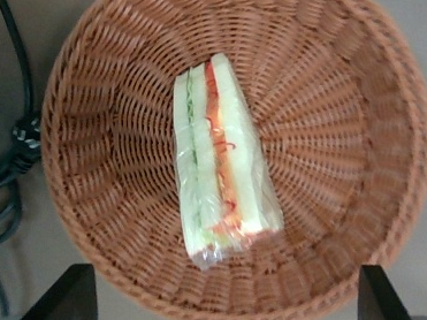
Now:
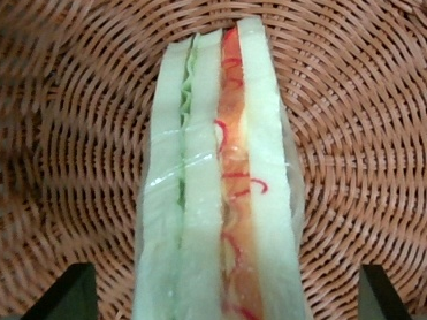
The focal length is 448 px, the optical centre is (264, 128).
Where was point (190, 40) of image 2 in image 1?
[187, 73]
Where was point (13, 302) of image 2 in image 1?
[119, 238]
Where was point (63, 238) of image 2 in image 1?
[139, 201]
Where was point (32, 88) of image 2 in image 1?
[104, 116]
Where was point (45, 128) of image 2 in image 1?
[116, 138]
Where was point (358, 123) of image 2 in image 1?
[294, 101]
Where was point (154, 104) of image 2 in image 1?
[174, 113]
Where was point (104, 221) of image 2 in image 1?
[160, 186]
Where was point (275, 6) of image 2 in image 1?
[234, 41]
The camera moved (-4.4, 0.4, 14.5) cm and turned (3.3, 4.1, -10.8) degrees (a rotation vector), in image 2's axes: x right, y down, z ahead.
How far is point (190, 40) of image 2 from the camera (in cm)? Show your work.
Same point in image 1: (187, 73)
Lens distortion: small
Without the rotation = (187, 73) rotated by (-3.3, -4.1, 10.8) degrees = (164, 82)
Parallax in y = 82 - 40 = 42 px
Pixels from centre = 82 - 128 = -46 px
Depth = (focal length × move down - pixels from centre × move ahead) / parallax = (448 × 0.4 - (-46) × 14.5) / 42 = (179.2 - (-667)) / 42 = 846.2 / 42 = 20.1 cm
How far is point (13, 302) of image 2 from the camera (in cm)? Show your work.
Same point in image 1: (119, 238)
Lens distortion: small
Without the rotation = (119, 238) rotated by (-3.3, -4.1, 10.8) degrees = (59, 235)
Parallax in y = 235 - 302 = -67 px
Pixels from centre = 235 - 128 = 107 px
Depth = (focal length × move down - pixels from centre × move ahead) / parallax = (448 × 0.4 - 107 × 14.5) / (-67) = (179.2 - 1551.5) / (-67) = -1372.3 / (-67) = 20.5 cm
